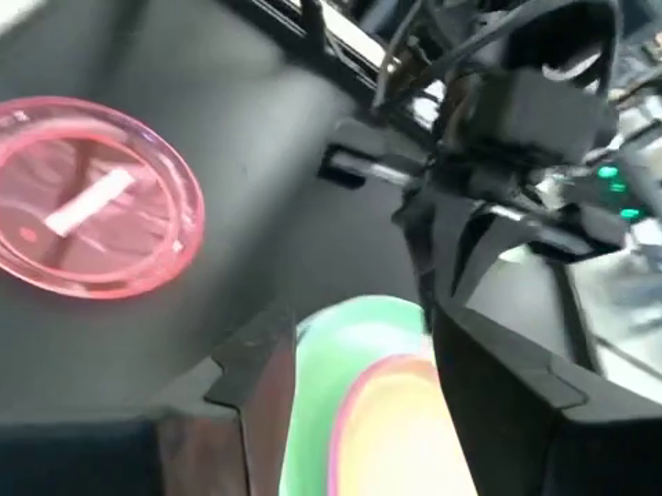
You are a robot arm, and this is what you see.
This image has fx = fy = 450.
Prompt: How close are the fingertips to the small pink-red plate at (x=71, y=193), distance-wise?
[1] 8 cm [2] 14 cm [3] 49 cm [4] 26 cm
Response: [4] 26 cm

